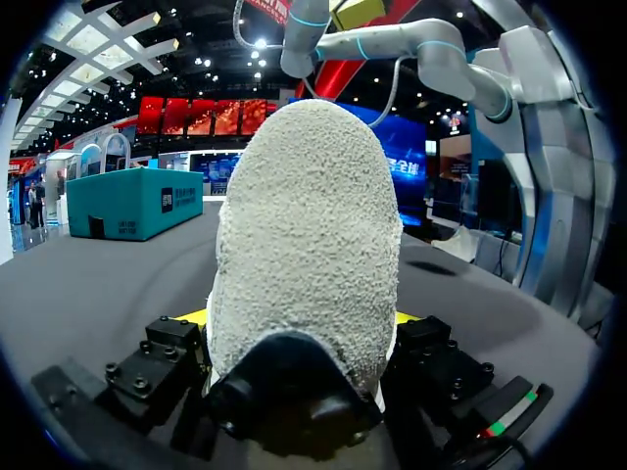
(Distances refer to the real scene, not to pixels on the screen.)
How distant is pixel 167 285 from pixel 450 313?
0.964ft

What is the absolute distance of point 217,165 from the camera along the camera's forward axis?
522.5 centimetres

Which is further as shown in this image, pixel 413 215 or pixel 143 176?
pixel 413 215

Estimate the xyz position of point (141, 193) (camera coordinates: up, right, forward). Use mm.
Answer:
(74, -303, 290)

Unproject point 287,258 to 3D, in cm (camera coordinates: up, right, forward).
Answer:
(-0.8, -0.6, 6.5)

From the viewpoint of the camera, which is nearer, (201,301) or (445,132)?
(201,301)

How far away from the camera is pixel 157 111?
4.209m

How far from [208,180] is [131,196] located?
18.551 ft

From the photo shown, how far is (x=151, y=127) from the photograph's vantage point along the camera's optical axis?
4.281 meters

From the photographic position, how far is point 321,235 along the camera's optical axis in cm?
6.6

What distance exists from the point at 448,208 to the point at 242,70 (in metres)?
6.460

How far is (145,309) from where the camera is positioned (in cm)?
13.4

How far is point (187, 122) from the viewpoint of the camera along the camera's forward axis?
4.726 metres

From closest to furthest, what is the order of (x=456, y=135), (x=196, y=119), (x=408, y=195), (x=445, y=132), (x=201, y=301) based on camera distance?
(x=201, y=301) → (x=408, y=195) → (x=456, y=135) → (x=445, y=132) → (x=196, y=119)

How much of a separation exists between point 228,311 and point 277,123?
0.240 feet

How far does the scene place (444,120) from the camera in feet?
12.801

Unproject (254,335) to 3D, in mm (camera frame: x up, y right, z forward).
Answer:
(-34, -17, 61)

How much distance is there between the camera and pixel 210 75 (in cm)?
403.1

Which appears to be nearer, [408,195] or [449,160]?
[408,195]

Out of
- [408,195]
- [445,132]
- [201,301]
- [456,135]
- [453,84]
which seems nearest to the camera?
[201,301]

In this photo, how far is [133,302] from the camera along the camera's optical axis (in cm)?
13.9

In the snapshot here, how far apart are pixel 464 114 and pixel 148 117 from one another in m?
8.595

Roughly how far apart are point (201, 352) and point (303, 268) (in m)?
0.063
